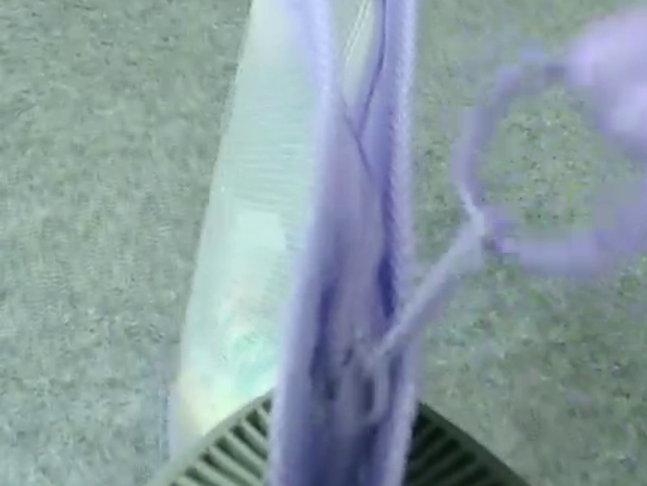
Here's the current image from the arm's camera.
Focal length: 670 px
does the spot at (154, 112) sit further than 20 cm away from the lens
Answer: Yes
